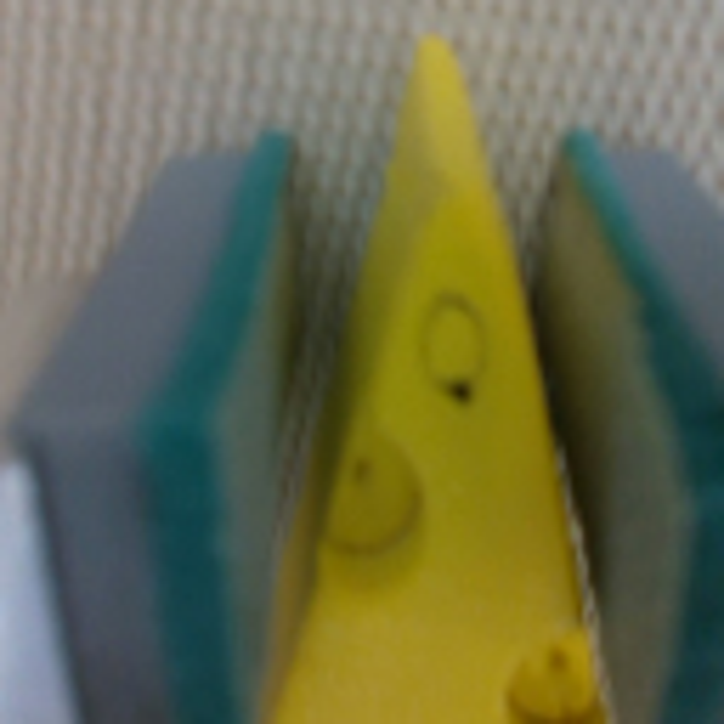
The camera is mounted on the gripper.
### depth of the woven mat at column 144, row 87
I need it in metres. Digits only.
0.084

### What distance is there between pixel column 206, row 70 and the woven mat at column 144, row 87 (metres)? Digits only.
0.008

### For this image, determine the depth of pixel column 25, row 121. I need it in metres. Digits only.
0.084

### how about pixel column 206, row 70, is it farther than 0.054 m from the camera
yes

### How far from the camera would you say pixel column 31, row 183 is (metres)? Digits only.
0.087

